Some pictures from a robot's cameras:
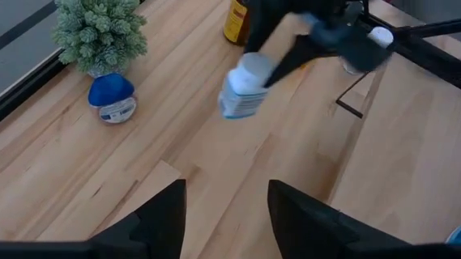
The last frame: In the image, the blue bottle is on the left.
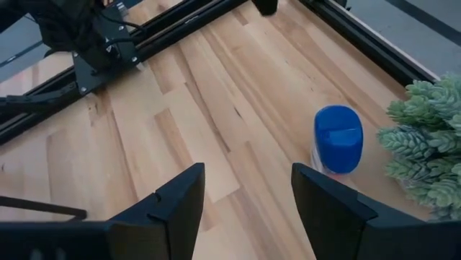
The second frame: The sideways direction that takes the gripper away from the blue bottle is left.
